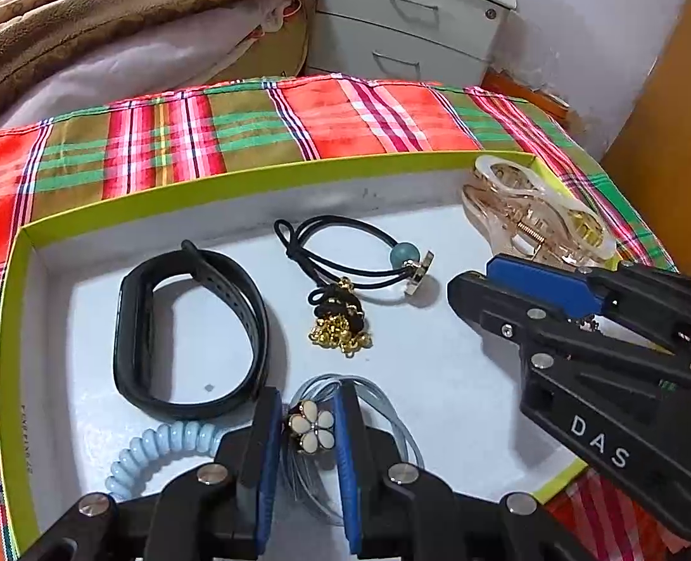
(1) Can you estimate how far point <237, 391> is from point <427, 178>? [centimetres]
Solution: approximately 14.1 cm
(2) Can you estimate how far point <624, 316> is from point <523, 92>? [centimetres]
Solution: approximately 103.2 cm
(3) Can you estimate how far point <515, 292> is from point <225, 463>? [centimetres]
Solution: approximately 11.4 cm
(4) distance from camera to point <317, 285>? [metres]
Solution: approximately 0.158 m
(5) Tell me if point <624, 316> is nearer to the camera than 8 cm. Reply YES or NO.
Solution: NO
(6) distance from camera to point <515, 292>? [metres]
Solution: approximately 0.136 m
